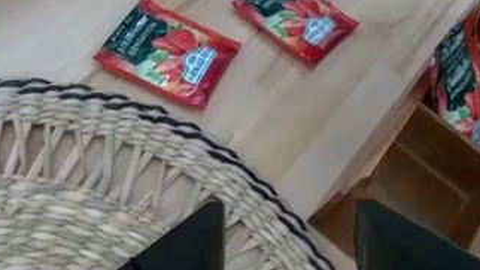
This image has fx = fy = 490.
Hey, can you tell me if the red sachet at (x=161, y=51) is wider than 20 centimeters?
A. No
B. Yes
A
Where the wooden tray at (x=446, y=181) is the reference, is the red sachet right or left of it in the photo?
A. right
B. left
B
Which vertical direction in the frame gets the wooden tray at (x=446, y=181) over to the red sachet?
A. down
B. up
B
